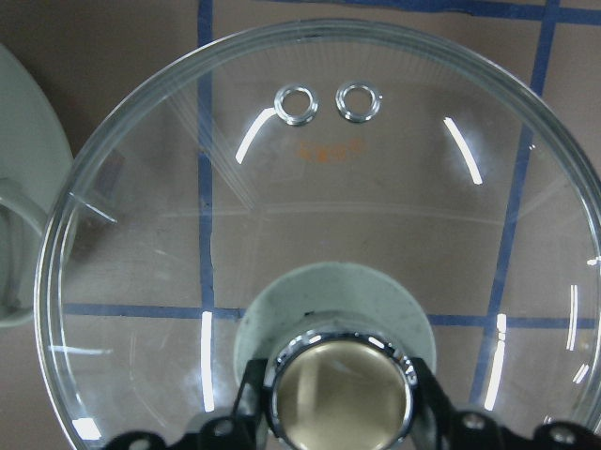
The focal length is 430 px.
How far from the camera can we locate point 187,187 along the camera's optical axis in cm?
31.6

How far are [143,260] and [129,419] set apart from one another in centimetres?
12.7

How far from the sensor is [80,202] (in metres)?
0.187

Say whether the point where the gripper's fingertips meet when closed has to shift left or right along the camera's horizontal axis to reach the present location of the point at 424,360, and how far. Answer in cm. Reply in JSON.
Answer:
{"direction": "right", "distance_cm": 3.1}

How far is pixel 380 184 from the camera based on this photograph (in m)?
0.325

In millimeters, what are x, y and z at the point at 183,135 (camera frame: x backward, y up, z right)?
(-296, 59, -84)

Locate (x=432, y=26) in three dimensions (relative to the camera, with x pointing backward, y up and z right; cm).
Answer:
(-29.7, 13.4, 8.6)

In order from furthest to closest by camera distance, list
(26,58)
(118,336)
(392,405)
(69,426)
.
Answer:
(118,336) → (26,58) → (69,426) → (392,405)

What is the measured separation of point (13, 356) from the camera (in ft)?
1.175

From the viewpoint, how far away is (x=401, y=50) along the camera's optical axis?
7.30 inches

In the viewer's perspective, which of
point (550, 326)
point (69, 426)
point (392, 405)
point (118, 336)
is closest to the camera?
point (392, 405)

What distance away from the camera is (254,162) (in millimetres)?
313

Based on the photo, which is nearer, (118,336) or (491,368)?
(118,336)

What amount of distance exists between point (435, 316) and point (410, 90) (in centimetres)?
18.7

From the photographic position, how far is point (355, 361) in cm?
13.0

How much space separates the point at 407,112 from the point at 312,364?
8.42 inches

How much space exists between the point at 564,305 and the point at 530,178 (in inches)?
4.51

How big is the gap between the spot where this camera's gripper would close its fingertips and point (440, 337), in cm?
23.6

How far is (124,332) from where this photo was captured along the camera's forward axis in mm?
335

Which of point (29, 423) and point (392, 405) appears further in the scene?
point (29, 423)

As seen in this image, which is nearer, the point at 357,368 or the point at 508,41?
the point at 357,368

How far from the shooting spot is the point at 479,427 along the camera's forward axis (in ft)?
0.352

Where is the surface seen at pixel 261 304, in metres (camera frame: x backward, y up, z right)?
(-0.154, -0.029, -0.016)

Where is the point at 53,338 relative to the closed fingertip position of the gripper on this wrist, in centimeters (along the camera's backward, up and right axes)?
(-2.7, 0.9, -12.0)

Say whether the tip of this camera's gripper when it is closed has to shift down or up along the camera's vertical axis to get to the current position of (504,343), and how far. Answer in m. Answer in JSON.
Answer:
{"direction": "down", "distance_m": 0.045}

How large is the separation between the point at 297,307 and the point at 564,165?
0.432 ft

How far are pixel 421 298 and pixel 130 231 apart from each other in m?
0.233
